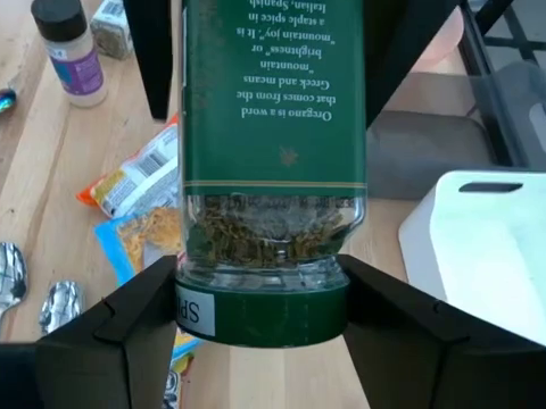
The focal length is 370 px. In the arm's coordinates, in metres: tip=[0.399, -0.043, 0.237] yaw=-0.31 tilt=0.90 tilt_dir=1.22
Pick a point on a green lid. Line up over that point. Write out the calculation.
Green lid: at (250, 316)
Spot straight below the gripper: (254, 269)
Error right in the image ≈ -0.005 m
Error up in the image ≈ -0.020 m
Image right, in the arm's axes = (cos(yaw), sin(yaw)) = (cos(-0.31), sin(-0.31)) = (0.952, -0.305)
Image up, in the arm's axes = (-sin(yaw), cos(yaw)) = (0.305, 0.952)
Move = error right × image right + error up × image up = -0.005 × (0.952, -0.305) + (-0.020) × (0.305, 0.952) = (-0.011, -0.018) m
Target = tip + move = (0.399, -0.043) + (-0.011, -0.018) = (0.388, -0.061) m
Length of the move = √((-0.011)² + (-0.018)²) = 0.021 m
Lined up before the move (within 0.02 m)? 0.021 ≥ 0.02, so no
